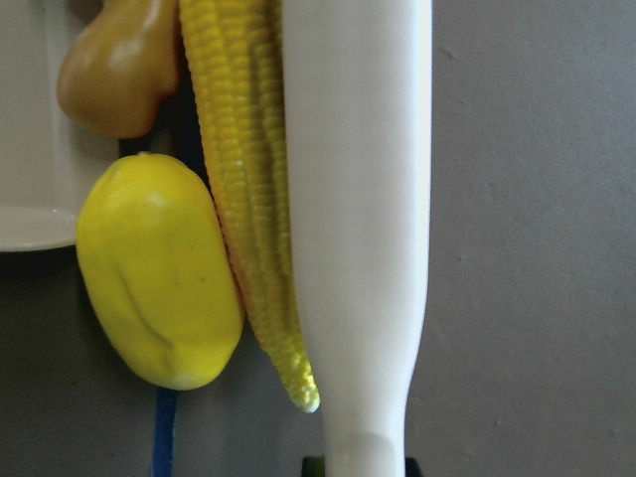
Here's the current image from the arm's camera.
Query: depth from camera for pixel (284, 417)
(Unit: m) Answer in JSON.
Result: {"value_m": 0.228}
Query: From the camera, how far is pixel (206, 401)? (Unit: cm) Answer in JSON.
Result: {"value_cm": 22.3}
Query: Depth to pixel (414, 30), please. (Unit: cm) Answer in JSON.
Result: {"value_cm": 10.4}
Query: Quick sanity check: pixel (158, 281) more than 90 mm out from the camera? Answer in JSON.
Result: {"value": true}
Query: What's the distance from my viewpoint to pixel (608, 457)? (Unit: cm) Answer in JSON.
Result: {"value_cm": 24.7}
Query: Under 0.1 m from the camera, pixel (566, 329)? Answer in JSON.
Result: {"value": false}
